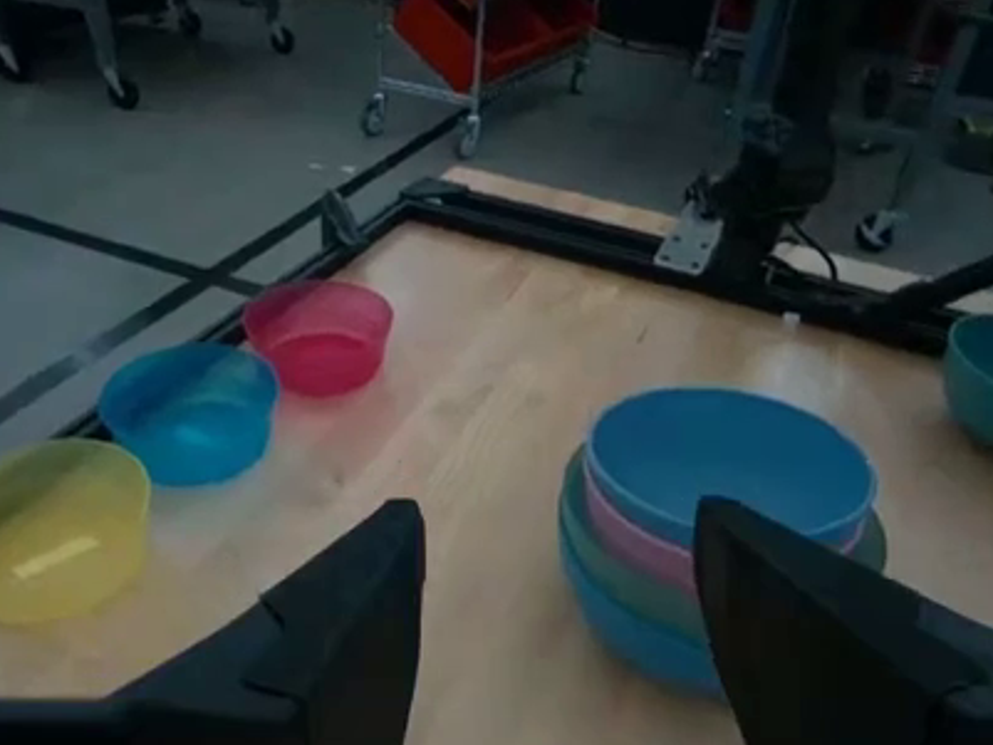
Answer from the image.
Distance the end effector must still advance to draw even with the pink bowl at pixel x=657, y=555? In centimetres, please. 22.9 cm.
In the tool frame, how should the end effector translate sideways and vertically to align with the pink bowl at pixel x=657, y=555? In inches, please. Right 2.6 in, down 5.5 in.
